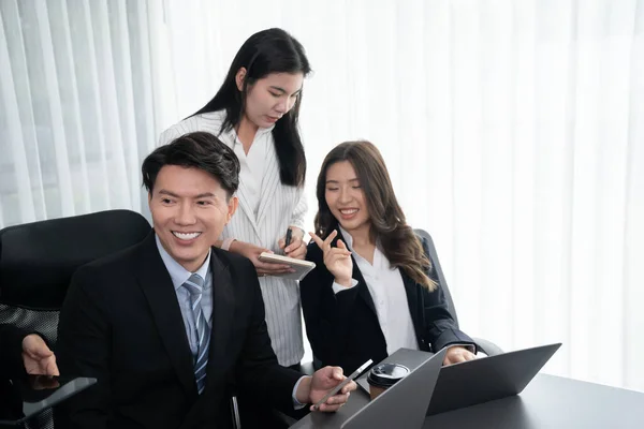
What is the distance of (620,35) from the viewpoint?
201 centimetres

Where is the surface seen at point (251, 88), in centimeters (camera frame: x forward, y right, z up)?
(175, -21, 38)

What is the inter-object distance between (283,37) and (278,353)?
1001mm

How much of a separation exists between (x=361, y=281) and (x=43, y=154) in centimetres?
145

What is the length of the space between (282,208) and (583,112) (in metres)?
1.16

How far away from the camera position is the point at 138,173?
269cm

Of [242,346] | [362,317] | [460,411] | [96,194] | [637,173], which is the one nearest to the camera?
[460,411]

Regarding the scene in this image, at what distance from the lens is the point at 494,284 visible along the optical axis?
2395 mm

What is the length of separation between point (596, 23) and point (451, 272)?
3.64 feet

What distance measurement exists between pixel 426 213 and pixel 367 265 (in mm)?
793

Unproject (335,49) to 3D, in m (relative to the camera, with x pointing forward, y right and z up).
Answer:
(2.63, 0.06, 0.75)

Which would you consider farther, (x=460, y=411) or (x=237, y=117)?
(x=237, y=117)

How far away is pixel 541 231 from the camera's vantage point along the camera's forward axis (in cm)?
226

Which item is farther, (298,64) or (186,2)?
(186,2)

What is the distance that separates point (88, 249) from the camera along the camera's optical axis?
146 cm

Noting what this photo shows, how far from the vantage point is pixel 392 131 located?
2.55m

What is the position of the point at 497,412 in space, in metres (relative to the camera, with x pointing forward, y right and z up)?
(1.18, 0.36, -0.40)

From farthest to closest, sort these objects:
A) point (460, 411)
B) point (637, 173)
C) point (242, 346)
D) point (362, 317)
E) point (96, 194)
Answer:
point (96, 194)
point (637, 173)
point (362, 317)
point (242, 346)
point (460, 411)

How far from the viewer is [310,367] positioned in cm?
168

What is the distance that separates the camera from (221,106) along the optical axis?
1.83 metres

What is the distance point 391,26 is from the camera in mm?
2463

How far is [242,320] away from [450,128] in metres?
1.35

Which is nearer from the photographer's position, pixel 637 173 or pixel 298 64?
pixel 298 64
